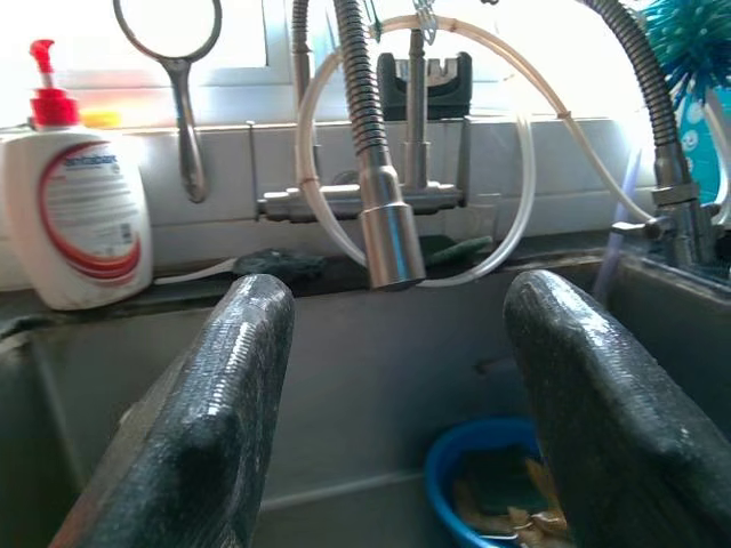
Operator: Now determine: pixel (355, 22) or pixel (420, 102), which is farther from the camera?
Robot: pixel (420, 102)
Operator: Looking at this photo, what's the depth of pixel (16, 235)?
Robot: 32.4 centimeters
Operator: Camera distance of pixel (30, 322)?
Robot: 33.7 centimeters
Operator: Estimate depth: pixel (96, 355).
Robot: 35.2 centimeters
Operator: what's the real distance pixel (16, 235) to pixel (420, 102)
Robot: 31.8 centimeters
